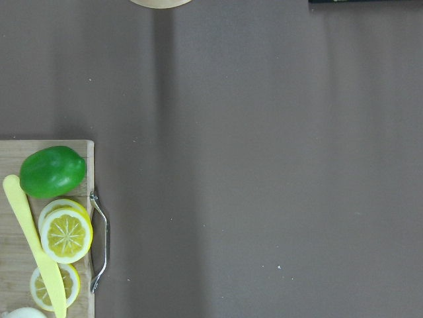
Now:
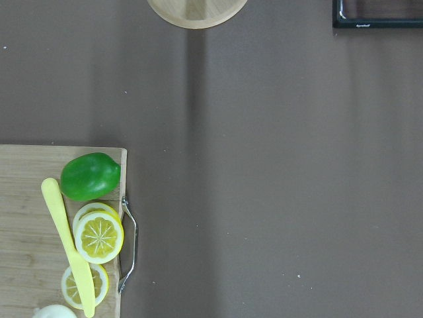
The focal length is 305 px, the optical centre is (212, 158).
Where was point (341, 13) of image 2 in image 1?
out of view
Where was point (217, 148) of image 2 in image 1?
[190, 136]
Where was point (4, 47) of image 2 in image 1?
out of view
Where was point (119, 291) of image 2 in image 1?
[92, 291]
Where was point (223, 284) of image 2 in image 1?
[201, 279]
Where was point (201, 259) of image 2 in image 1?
[177, 253]
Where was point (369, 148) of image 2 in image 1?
[350, 130]
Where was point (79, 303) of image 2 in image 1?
[50, 304]
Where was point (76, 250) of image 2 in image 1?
[43, 250]
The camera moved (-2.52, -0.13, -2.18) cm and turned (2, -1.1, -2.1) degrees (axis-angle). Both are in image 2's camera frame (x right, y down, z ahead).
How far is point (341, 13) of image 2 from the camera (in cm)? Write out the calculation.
In image 1: out of view, so can't triangulate
Depth ≈ 37.1 cm
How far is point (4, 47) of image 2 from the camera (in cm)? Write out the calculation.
In image 1: out of view, so can't triangulate
Depth ≈ 41.3 cm
